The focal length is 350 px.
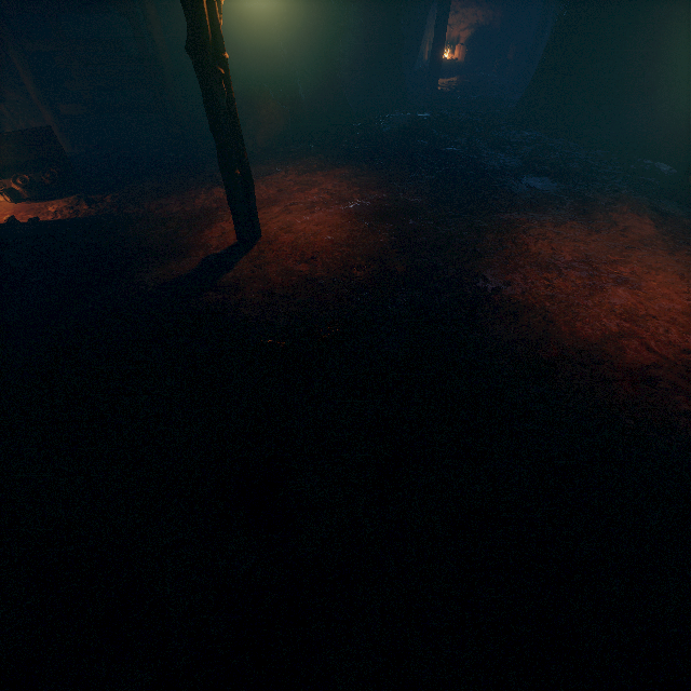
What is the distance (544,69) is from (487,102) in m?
3.53

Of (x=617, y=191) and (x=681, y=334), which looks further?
(x=617, y=191)

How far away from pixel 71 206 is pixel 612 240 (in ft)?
39.7

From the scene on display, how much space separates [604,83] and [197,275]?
43.5 ft

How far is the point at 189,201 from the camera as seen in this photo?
8.23 m

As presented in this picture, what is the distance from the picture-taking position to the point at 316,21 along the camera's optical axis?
10633 mm

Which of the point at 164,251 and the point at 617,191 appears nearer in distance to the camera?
the point at 164,251

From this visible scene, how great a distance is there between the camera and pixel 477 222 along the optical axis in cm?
742

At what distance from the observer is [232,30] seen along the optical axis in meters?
9.99

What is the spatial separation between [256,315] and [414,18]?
48.0 feet

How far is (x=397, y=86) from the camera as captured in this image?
13.4 meters

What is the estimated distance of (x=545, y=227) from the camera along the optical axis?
7.31 m

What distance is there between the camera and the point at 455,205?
26.7 feet

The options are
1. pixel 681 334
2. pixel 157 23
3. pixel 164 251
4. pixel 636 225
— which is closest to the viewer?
pixel 681 334

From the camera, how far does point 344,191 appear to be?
339 inches

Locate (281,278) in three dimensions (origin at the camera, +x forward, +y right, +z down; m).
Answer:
(6.31, -1.17, -1.23)

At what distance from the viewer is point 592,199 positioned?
8414 mm

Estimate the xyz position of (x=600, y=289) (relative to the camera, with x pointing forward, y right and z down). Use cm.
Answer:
(609, 450, -98)

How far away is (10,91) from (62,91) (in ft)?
3.95

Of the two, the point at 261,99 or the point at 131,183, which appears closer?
the point at 131,183

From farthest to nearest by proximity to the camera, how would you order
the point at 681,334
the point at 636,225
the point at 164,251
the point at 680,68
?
the point at 680,68 → the point at 636,225 → the point at 164,251 → the point at 681,334

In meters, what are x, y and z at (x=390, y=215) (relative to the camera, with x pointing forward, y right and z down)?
(7.82, 1.01, -2.94)

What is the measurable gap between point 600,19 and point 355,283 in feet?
37.6
